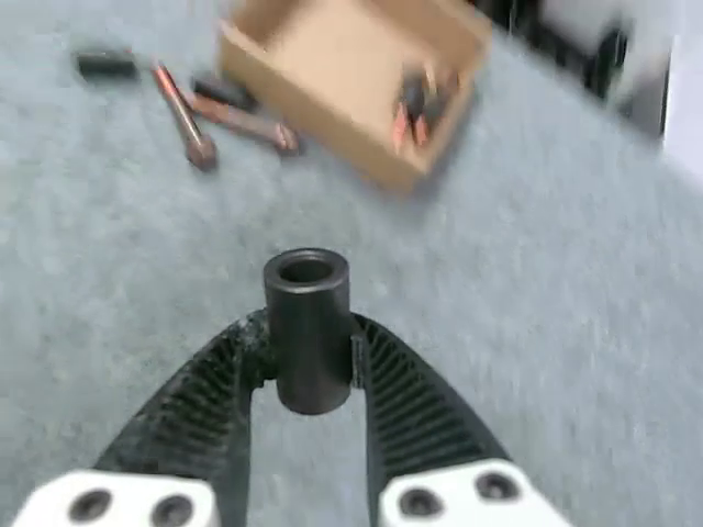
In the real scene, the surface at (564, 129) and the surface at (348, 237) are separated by 23.3 cm, point to point.
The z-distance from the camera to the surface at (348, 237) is 32.1 cm.
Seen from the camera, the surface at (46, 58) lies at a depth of 30.3 cm.
